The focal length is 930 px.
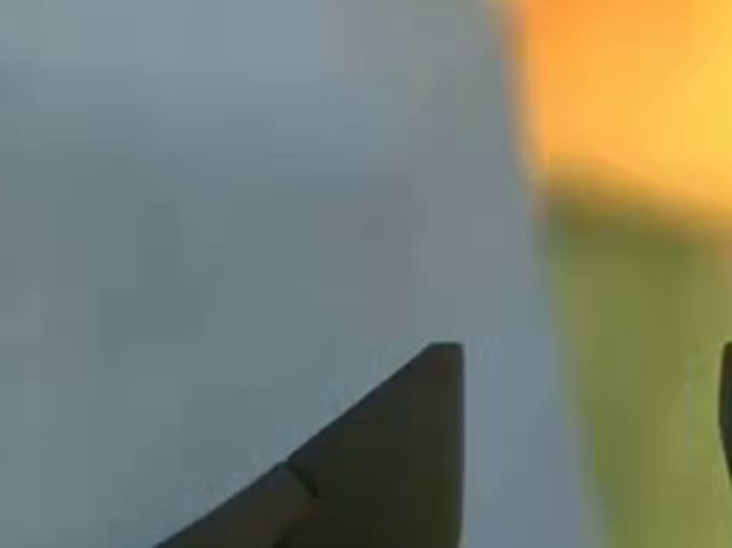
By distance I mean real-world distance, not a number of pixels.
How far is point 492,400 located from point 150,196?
0.083 meters

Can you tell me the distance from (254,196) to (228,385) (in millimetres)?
40

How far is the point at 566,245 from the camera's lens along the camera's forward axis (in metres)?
0.195

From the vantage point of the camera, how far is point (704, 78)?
0.187m

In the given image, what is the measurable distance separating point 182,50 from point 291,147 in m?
0.032

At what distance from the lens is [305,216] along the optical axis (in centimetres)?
20.1

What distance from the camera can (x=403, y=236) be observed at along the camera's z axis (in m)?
0.198

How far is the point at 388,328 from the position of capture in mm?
197

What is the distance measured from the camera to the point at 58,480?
0.201 metres

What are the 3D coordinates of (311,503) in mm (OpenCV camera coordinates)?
(-4, 16, 68)

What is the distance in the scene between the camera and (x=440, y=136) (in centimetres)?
19.9

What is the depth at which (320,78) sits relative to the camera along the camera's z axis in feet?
0.665

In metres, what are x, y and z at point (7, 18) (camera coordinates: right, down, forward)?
(-0.076, -0.055, 0.210)

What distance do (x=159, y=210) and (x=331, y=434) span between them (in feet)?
0.434

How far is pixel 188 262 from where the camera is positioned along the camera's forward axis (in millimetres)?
202

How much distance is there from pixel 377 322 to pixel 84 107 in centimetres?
7.8

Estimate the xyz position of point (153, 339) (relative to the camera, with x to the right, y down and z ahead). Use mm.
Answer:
(-43, 13, 201)

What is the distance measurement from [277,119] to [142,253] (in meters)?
0.040
